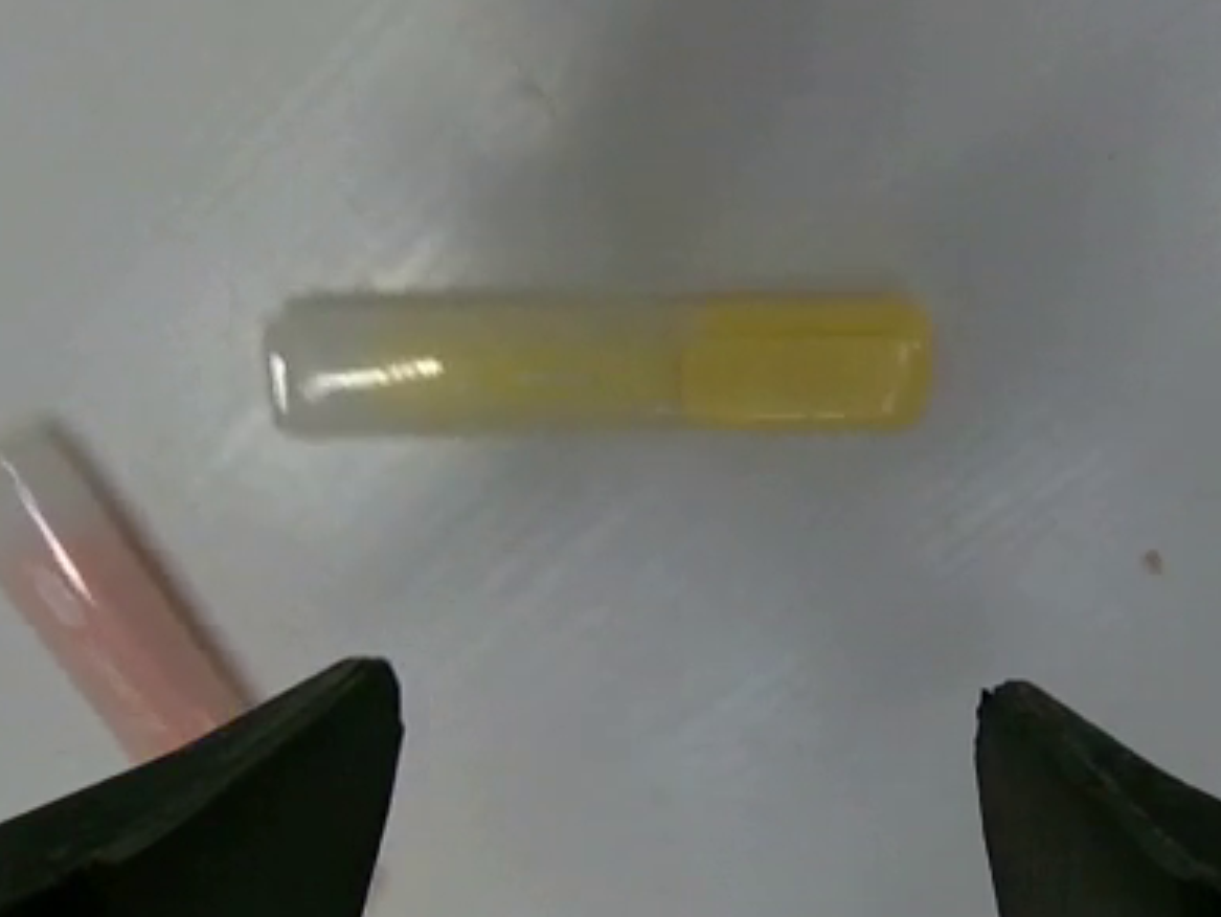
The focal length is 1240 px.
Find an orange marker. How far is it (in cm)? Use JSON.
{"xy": [89, 598], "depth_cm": 23.4}
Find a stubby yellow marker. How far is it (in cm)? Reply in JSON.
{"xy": [597, 362], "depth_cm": 22.0}
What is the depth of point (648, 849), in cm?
26.8
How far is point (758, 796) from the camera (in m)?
0.265
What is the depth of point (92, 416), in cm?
22.6
